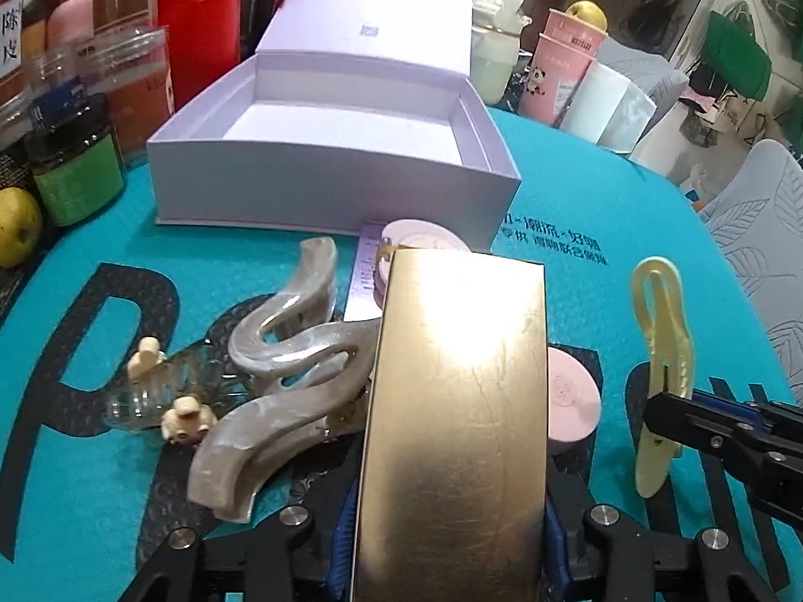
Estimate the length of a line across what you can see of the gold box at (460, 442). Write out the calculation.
Physical size ≈ 4.3 cm
Edge pixels: (366, 435), (546, 450)
Apparent size = √((546 − 366)² + (450 − 435)²) = 181 px
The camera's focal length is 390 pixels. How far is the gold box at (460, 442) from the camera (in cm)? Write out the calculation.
Depth = focal length × physical size ÷ apparent size = 390 × 4.3 ÷ 181 = 9.3 cm
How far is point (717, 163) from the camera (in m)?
1.594
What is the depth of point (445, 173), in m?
0.196
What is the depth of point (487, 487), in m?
0.084
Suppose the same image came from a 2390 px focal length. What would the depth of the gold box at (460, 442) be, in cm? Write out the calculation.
Depth = focal length × physical size ÷ apparent size = 2390 × 4.3 ÷ 181 = 56.8 cm
